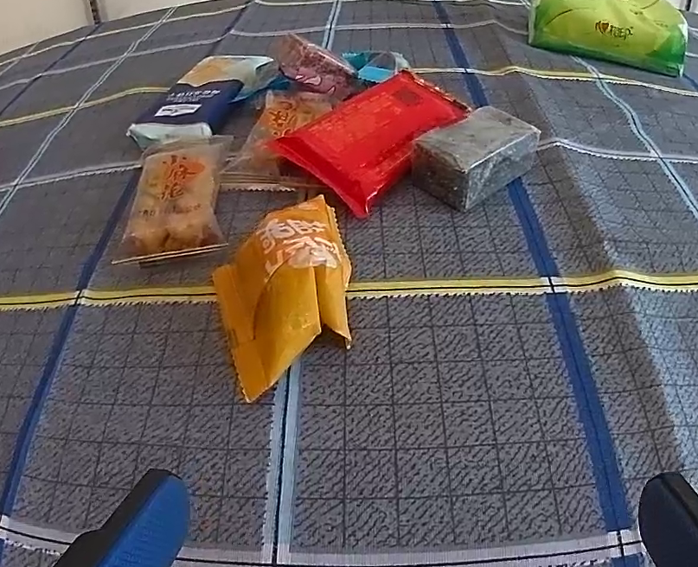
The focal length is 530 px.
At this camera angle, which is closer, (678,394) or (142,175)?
(678,394)

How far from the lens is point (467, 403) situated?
0.175m

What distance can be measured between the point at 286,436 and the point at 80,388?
0.090m

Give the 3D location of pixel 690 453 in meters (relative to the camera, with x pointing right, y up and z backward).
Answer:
(0.117, -0.058, -0.149)

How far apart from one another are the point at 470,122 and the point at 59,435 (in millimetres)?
234

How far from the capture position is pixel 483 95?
334mm

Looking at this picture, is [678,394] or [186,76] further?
[186,76]

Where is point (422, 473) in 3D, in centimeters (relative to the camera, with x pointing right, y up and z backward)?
(2.2, -5.9, -15.8)

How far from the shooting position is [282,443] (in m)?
0.170

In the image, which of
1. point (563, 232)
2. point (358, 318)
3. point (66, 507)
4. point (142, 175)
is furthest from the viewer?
point (142, 175)

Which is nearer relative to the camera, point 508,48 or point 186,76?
point 186,76

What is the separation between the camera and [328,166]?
0.824 ft

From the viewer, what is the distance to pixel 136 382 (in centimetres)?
19.2

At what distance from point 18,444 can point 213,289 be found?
0.106 m

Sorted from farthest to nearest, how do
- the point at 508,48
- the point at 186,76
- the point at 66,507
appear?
the point at 508,48 → the point at 186,76 → the point at 66,507

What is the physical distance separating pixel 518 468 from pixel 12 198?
0.336m

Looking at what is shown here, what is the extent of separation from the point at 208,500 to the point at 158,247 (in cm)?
11.8

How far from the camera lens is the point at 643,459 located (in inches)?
5.95

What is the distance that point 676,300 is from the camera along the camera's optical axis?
0.655ft

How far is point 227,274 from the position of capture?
0.719ft

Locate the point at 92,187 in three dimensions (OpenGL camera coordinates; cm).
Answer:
(-15.6, 5.9, -29.3)

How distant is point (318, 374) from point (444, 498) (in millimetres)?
63

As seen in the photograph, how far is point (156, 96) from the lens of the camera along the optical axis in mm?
375
